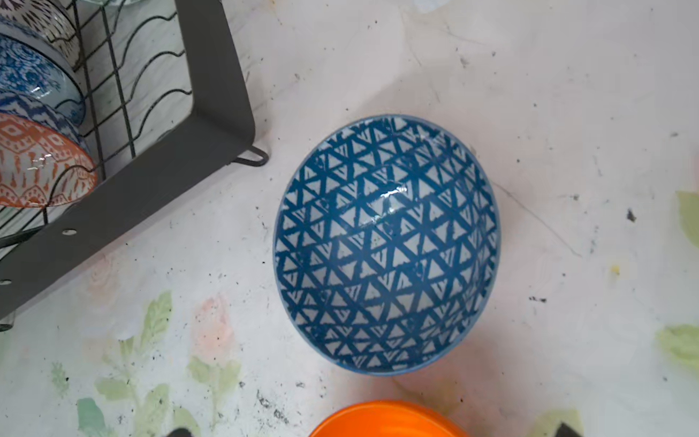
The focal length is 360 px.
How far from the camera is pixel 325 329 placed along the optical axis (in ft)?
0.624

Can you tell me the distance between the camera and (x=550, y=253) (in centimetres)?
18.7

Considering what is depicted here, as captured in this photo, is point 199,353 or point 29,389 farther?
point 29,389

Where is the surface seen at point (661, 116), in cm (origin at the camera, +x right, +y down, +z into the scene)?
(15.7, -4.8, 17.4)

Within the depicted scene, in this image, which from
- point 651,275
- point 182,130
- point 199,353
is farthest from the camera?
point 199,353

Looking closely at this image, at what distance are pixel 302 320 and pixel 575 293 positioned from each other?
14.3cm

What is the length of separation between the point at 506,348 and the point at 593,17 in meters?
0.177

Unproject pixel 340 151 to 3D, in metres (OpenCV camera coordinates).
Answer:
(-0.005, -0.033, 0.201)

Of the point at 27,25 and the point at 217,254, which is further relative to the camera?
the point at 27,25

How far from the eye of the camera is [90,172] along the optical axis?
1.105 ft

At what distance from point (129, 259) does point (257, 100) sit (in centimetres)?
17.9

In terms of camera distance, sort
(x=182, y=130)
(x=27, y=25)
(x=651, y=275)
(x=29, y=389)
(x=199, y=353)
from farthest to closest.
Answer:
(x=29, y=389) > (x=27, y=25) > (x=199, y=353) > (x=182, y=130) > (x=651, y=275)

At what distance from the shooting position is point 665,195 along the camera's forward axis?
0.168 meters

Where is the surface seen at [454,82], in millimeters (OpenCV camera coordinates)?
(66, -78, 226)

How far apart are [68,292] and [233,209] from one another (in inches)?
8.56

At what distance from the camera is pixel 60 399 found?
354 millimetres

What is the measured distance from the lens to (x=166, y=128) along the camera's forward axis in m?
0.308

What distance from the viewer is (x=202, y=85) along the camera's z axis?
8.87 inches

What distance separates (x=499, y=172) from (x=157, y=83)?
283 millimetres

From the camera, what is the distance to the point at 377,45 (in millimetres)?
255

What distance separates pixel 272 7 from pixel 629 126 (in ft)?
0.864

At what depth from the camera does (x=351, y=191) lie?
22.3 centimetres

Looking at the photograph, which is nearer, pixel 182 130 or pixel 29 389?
pixel 182 130
